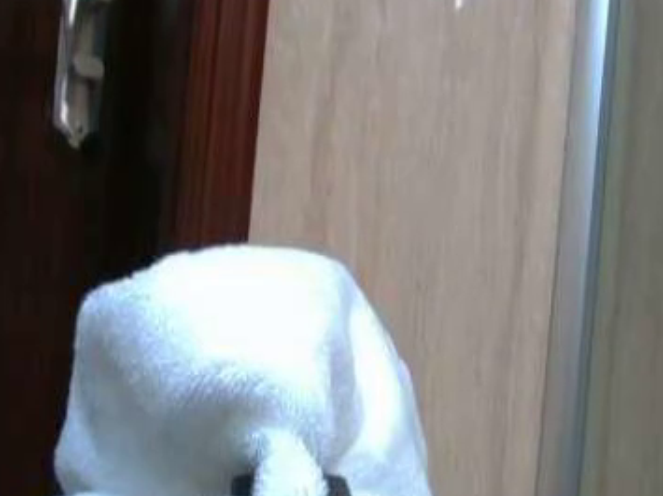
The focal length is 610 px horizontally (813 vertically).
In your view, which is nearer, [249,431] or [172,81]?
[249,431]

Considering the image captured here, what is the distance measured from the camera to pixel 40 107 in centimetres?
50.8

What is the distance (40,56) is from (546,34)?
609mm

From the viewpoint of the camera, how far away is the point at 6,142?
49.3 cm

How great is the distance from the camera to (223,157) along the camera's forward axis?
497mm

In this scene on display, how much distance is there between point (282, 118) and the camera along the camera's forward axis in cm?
55.6

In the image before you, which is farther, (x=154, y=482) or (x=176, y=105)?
(x=176, y=105)

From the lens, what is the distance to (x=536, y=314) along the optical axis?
0.82 m

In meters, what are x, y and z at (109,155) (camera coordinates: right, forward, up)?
(-0.206, 0.544, 0.064)

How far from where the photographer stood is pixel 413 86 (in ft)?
2.18

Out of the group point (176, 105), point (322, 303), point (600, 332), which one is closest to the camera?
point (322, 303)

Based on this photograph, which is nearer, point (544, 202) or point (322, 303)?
point (322, 303)

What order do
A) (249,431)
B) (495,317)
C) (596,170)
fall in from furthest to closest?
(596,170) → (495,317) → (249,431)

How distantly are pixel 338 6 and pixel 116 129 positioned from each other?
227mm

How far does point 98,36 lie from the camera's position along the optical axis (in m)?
0.53

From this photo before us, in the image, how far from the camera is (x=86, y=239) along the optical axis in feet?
1.75

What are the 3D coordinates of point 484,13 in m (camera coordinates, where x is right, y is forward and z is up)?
(0.171, 0.737, 0.200)

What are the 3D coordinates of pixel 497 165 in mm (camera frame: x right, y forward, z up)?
(192, 759, 73)

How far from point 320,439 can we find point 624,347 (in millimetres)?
866

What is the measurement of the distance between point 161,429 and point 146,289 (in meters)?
0.04

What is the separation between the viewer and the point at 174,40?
505 mm

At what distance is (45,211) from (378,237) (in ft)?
1.05

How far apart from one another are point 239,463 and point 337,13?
0.45m
